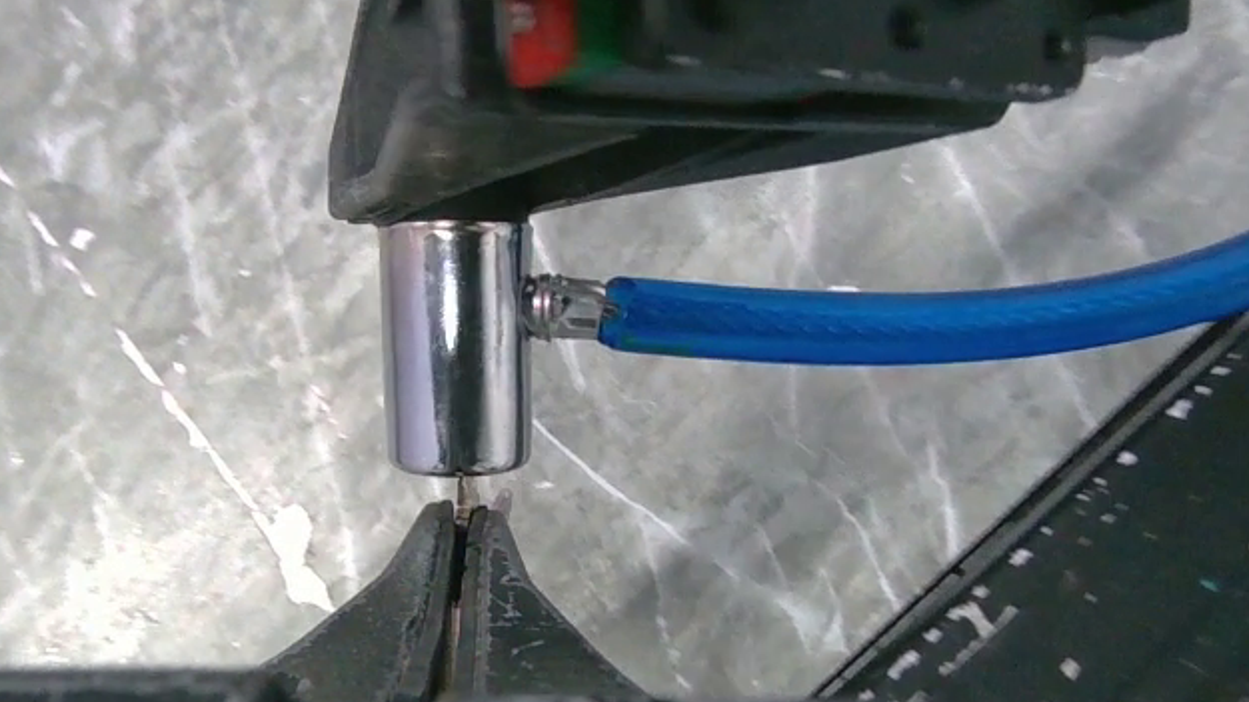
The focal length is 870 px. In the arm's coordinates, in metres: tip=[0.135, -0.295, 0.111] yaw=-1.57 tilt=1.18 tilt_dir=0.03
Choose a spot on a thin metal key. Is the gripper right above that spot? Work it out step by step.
Thin metal key: pixel (462, 509)
Where the gripper would land: (513, 583)
Gap right in the picture ≈ -0.001 m
Gap up in the picture ≈ 0.000 m
Picture right, in the arm's axes = (cos(yaw), sin(yaw)) = (cos(-1.57), sin(-1.57)) = (0.001, -1.000)
Picture up, in the arm's axes = (-sin(yaw), cos(yaw)) = (1.000, 0.001)
Move = gap right × picture right + gap up × picture up = -0.001 × (0.001, -1.000) + 0.000 × (1.000, 0.001) = (0.000, 0.001) m
Target = tip + move = (0.135, -0.295) + (0.000, 0.001) = (0.135, -0.294) m
Length of the move = √(0.000² + 0.001²) = 0.001 m
Lined up (within 0.02 m)? 0.001 < 0.02, so yes
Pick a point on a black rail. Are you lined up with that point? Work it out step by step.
Black rail: pixel (1102, 539)
Where the gripper would land: (513, 583)
Gap right in the picture ≈ 0.157 m
Gap up in the picture ≈ 0.011 m
Picture right, in the arm's axes = (cos(yaw), sin(yaw)) = (cos(-1.57), sin(-1.57)) = (0.001, -1.000)
Picture up, in the arm's axes = (-sin(yaw), cos(yaw)) = (1.000, 0.001)
Move = gap right × picture right + gap up × picture up = 0.157 × (0.001, -1.000) + 0.011 × (1.000, 0.001) = (0.011, -0.157) m
Target = tip + move = (0.135, -0.295) + (0.011, -0.157) = (0.146, -0.452) m
Length of the move = √(0.011² + (-0.157)²) = 0.157 m
Lined up (within 0.02 m)? 0.157 ≥ 0.02, so no
